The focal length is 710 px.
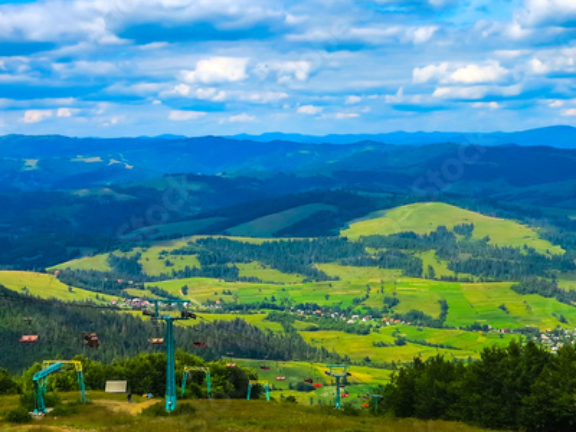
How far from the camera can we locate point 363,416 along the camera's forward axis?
2620 inches

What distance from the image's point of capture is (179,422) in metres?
45.5

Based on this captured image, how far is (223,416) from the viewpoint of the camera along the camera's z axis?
174 feet

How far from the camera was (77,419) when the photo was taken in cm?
5477

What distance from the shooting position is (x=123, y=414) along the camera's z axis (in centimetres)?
5997

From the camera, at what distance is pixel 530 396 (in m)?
78.3

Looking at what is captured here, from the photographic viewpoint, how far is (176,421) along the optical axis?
4726cm

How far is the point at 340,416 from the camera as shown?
201 feet
